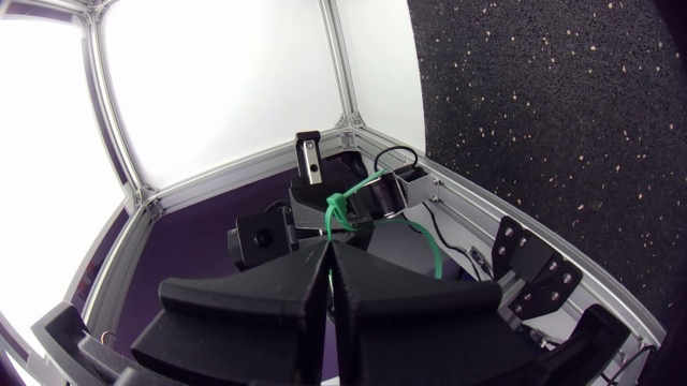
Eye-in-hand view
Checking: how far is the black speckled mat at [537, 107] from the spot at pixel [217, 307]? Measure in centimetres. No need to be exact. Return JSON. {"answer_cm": 33}
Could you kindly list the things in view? Black gripper fingers, a green tie or string, black mechanical parts, cables, metal framing, white panels and a dark floor surface are in view.
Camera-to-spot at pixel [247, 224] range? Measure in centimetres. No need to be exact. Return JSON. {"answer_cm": 20}
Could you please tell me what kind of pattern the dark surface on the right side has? Light speckles
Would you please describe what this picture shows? A wrist or hand-held camera looks past black gripper fingers at a green string or tie and some black mechanical parts inside a metal-framed enclosure with bright white panels.
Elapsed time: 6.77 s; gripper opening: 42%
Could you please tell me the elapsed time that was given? The elapsed time given is 6.77 s.
